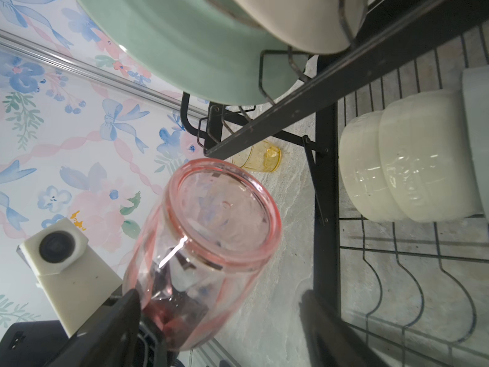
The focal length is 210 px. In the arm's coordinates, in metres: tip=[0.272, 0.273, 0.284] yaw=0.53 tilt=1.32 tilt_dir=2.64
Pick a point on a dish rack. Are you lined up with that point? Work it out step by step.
Dish rack: pixel (406, 28)
Spot straight below the gripper: (239, 301)
Offset right in the picture ≈ 0.092 m
Offset up in the picture ≈ 0.069 m
Picture right, in the arm's axes = (cos(yaw), sin(yaw)) = (cos(0.53), sin(0.53)) = (0.863, 0.506)
Picture up, in the arm's axes = (-sin(yaw), cos(yaw)) = (-0.506, 0.863)
Move = offset right × picture right + offset up × picture up = 0.092 × (0.863, 0.506) + 0.069 × (-0.506, 0.863) = (0.044, 0.106) m
New position = tip + move = (0.272, 0.273) + (0.044, 0.106) = (0.316, 0.379) m
Length of the move = √(0.044² + 0.106²) = 0.115 m
Lined up (within 0.02 m)? 0.115 ≥ 0.02, so no
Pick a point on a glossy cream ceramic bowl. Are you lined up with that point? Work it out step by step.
Glossy cream ceramic bowl: pixel (359, 162)
Spot straight below the gripper: (239, 301)
Offset right in the picture ≈ 0.016 m
Offset up in the picture ≈ 0.108 m
Picture right, in the arm's axes = (cos(yaw), sin(yaw)) = (cos(0.53), sin(0.53)) = (0.863, 0.506)
Picture up, in the arm's axes = (-sin(yaw), cos(yaw)) = (-0.506, 0.863)
Move = offset right × picture right + offset up × picture up = 0.016 × (0.863, 0.506) + 0.108 × (-0.506, 0.863) = (-0.041, 0.101) m
New position = tip + move = (0.272, 0.273) + (-0.041, 0.101) = (0.231, 0.374) m
Length of the move = √((-0.041)² + 0.101²) = 0.109 m
Lined up (within 0.02 m)? 0.109 ≥ 0.02, so no
